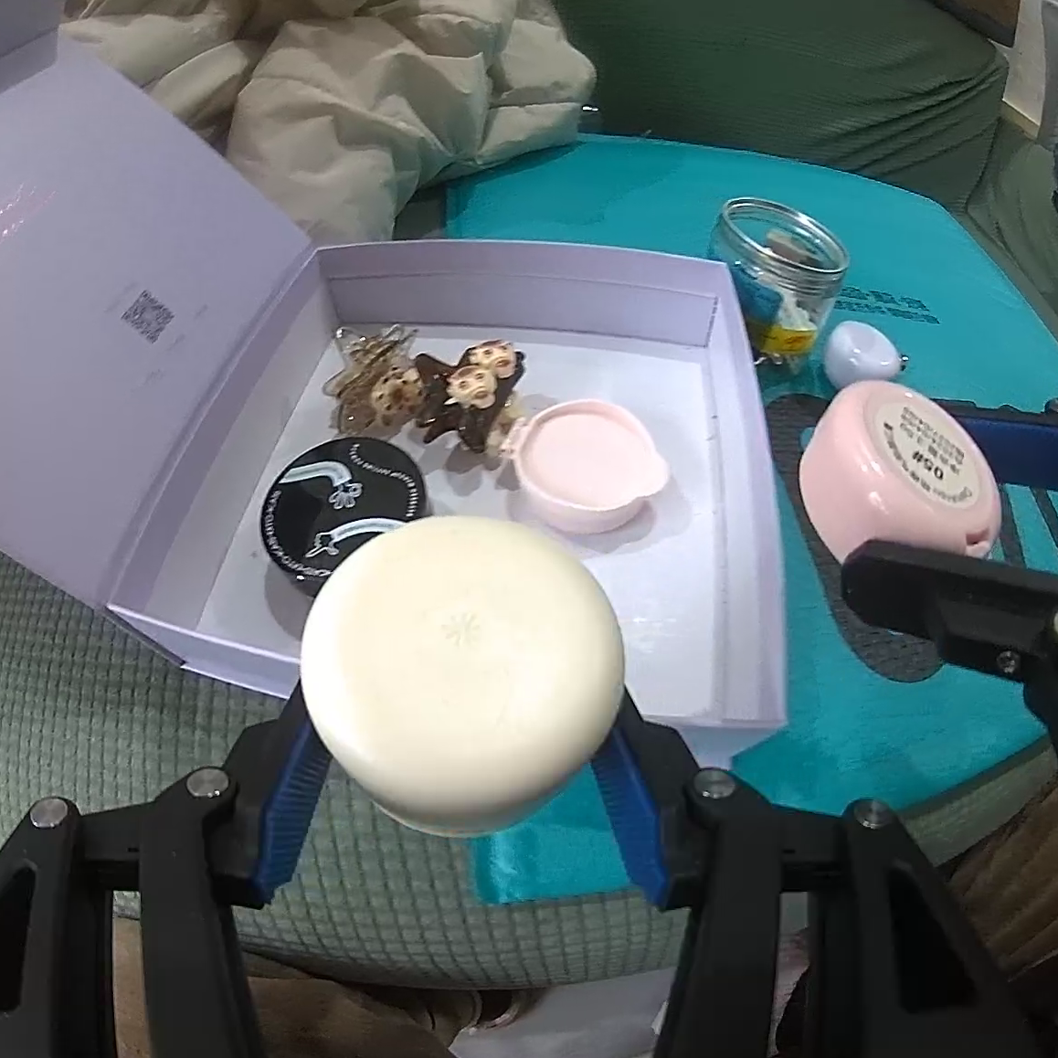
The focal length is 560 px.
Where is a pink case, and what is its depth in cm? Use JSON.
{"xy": [586, 478], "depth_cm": 21.6}
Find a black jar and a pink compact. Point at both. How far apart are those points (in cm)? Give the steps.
Black jar: pixel (343, 514), depth ≈ 20.2 cm
Pink compact: pixel (901, 478), depth ≈ 8.0 cm
Difference in the image plane ≈ 12.4 cm
Depth difference = 20.2 − 8.0 = 12.2 cm
Distance = √(difference in the image plane² + depth difference²) = √(12.4² + 12.2²) = 17.4 cm
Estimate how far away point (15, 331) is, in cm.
14.7
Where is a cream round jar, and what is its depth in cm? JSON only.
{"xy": [462, 670], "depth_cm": 7.7}
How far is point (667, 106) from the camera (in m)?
0.474
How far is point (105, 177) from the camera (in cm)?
17.6
